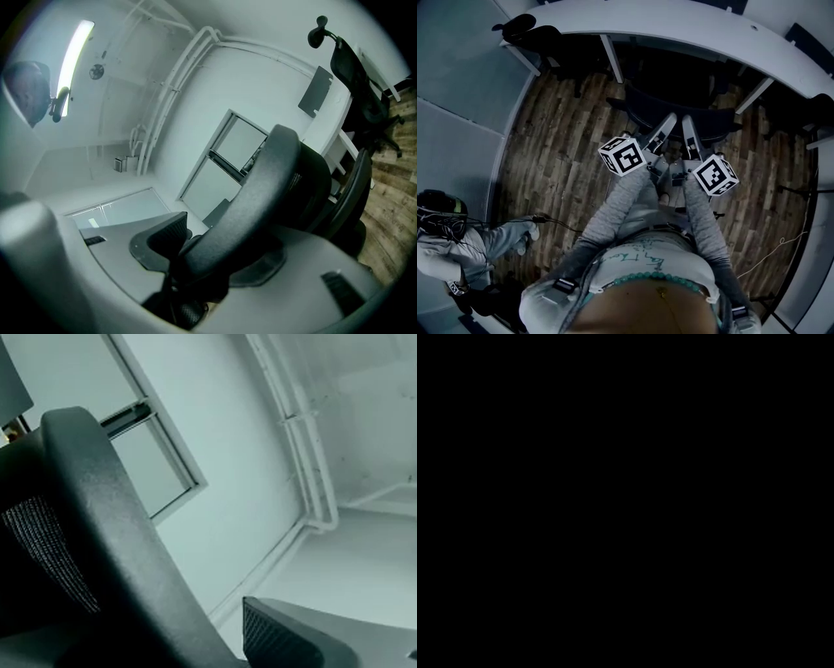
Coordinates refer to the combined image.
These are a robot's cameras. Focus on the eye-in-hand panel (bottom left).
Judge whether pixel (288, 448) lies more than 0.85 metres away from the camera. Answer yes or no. yes
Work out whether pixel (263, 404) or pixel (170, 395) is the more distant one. pixel (263, 404)
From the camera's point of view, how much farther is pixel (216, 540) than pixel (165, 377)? 0.35 metres
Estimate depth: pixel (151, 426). 1.47 metres
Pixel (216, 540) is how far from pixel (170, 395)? 1.21 metres
